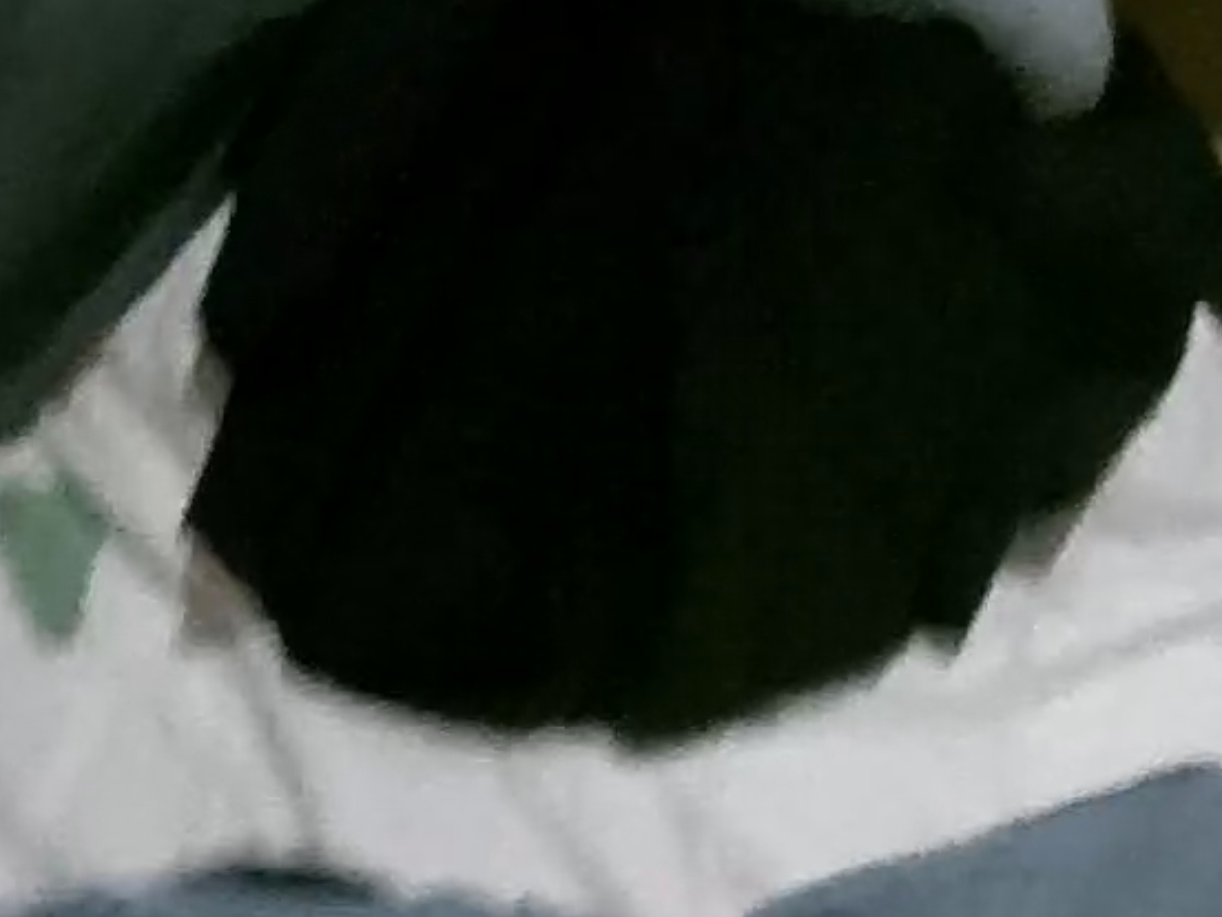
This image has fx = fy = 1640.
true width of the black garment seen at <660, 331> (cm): 25.1
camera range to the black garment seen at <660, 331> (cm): 41.5
